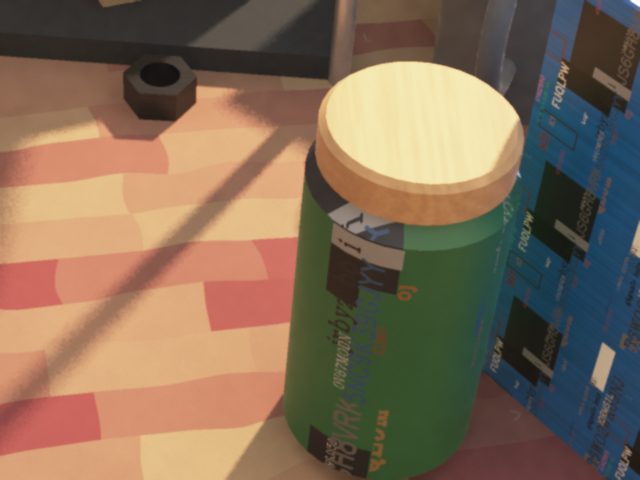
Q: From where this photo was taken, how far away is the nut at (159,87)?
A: That's 59.6 cm.
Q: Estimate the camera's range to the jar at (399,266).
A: Approximately 40.9 cm.
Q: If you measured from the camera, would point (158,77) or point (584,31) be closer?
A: Point (584,31) is closer to the camera.
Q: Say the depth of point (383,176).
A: About 39.5 cm from the camera.
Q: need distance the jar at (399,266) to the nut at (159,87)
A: I'd say 21.7 cm.
